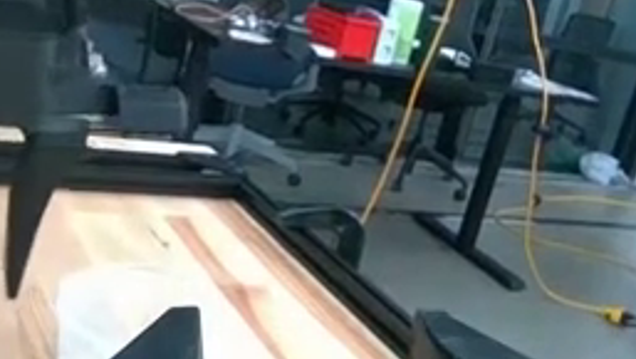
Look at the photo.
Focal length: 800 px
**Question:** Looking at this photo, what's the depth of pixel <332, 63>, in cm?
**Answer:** roughly 263.2 cm

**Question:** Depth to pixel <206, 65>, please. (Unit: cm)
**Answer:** roughly 270.0 cm

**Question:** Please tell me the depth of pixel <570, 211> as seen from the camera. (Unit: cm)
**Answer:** roughly 463.6 cm

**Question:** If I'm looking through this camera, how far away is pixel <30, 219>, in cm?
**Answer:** roughly 34.5 cm

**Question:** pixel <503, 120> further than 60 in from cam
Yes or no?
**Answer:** yes

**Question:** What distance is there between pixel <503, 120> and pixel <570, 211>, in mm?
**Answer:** roughly 1495 mm

